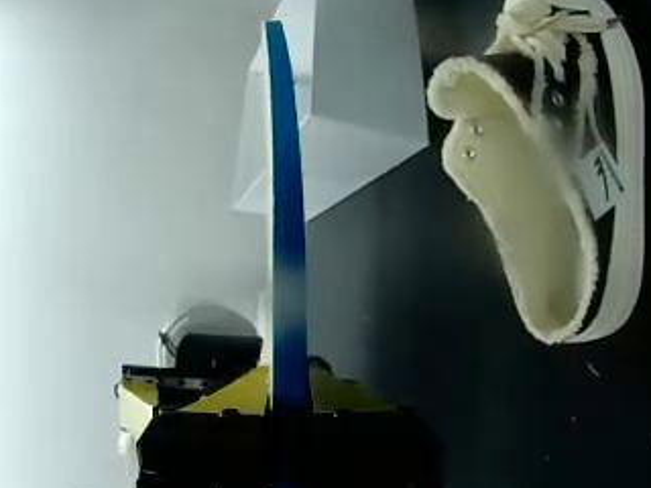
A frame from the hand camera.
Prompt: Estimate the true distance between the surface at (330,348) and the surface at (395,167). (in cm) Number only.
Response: 28.7

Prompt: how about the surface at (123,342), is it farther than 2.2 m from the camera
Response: Nope.

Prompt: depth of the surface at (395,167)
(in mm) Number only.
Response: 517

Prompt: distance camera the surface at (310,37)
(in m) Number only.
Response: 0.433

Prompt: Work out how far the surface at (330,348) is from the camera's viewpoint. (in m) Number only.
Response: 0.635

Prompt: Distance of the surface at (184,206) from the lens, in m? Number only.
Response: 1.511

